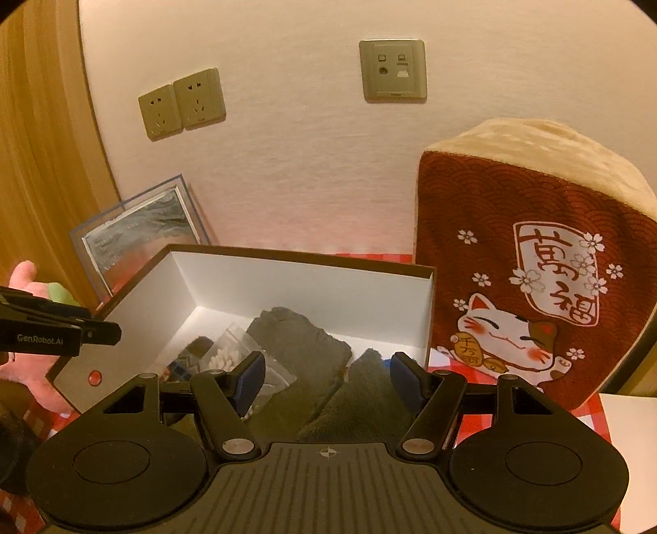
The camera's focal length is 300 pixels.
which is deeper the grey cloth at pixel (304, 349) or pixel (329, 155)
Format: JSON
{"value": "pixel (329, 155)"}
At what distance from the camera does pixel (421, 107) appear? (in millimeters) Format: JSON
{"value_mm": 347}
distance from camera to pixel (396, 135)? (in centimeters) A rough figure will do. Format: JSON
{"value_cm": 38}
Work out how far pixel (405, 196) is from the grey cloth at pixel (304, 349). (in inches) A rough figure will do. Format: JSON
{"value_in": 11}
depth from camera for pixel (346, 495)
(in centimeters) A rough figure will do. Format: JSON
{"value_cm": 4}
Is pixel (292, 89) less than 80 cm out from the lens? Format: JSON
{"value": true}
